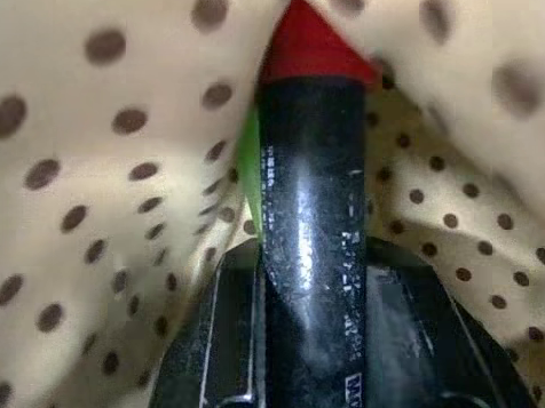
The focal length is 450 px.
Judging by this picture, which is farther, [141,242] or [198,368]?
[141,242]

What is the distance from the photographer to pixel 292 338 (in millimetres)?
77

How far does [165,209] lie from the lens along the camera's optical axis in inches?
3.42

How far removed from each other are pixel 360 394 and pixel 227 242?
0.153 feet

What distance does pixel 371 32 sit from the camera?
2.57 inches

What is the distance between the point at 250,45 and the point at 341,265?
0.04 meters

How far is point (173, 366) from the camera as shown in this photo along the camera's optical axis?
0.212ft

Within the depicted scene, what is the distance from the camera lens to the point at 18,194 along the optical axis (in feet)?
0.20

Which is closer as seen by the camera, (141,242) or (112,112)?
(112,112)

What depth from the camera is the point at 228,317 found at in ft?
0.23

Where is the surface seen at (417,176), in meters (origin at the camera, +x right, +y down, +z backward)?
(0.038, -0.007, -0.118)

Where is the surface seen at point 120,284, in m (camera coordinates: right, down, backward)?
(-0.030, 0.016, -0.089)

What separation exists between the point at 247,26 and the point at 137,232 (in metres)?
0.04

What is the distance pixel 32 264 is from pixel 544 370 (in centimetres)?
11.3

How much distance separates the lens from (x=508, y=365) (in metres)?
0.06

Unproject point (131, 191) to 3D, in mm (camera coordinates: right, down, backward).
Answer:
(-24, -2, -76)

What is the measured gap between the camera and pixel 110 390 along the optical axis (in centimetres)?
8.9

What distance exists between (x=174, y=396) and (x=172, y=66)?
0.05 meters

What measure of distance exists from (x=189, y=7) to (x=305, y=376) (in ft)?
0.20

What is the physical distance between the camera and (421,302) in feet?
0.23
